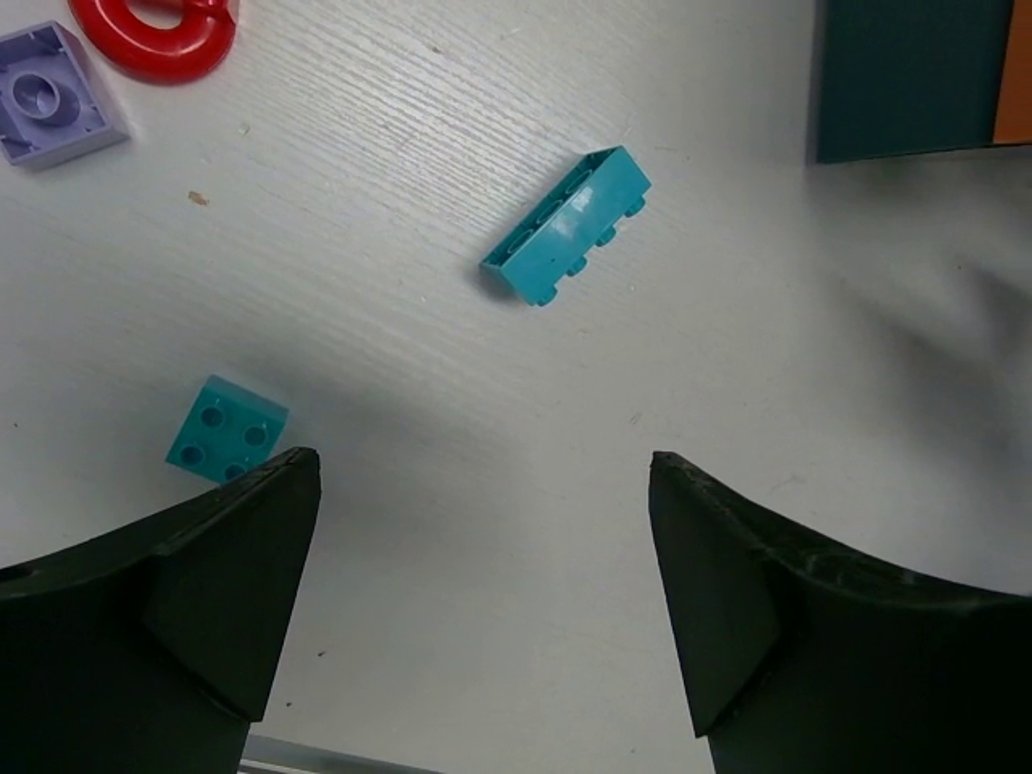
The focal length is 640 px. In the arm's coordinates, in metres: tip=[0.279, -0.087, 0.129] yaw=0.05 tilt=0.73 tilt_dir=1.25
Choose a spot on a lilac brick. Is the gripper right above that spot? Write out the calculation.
Lilac brick: at (58, 113)
Spot straight below the gripper: (404, 374)
Offset right in the image ≈ -0.105 m
Offset up in the image ≈ 0.091 m
Image right, in the arm's axes = (cos(yaw), sin(yaw)) = (cos(0.05), sin(0.05)) = (0.999, 0.050)
Image up, in the arm's axes = (-sin(yaw), cos(yaw)) = (-0.050, 0.999)
Move = offset right * image right + offset up * image up = -0.105 * (0.999, 0.050) + 0.091 * (-0.050, 0.999) = (-0.109, 0.086) m
New position = tip + move = (0.279, -0.087) + (-0.109, 0.086) = (0.170, -0.001) m
Distance to move = sqrt((-0.109)^2 + 0.086^2) = 0.139 m
Lined up (within 0.02 m)? 0.139 >= 0.02, so no
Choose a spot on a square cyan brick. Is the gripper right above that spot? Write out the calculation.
Square cyan brick: at (231, 431)
Spot straight below the gripper: (404, 374)
Offset right in the image ≈ -0.066 m
Offset up in the image ≈ -0.014 m
Image right, in the arm's axes = (cos(yaw), sin(yaw)) = (cos(0.05), sin(0.05)) = (0.999, 0.050)
Image up, in the arm's axes = (-sin(yaw), cos(yaw)) = (-0.050, 0.999)
Move = offset right * image right + offset up * image up = -0.066 * (0.999, 0.050) + (-0.014) * (-0.050, 0.999) = (-0.065, -0.017) m
New position = tip + move = (0.279, -0.087) + (-0.065, -0.017) = (0.214, -0.104) m
Distance to move = sqrt((-0.065)^2 + (-0.017)^2) = 0.067 m
Lined up (within 0.02 m)? 0.067 >= 0.02, so no
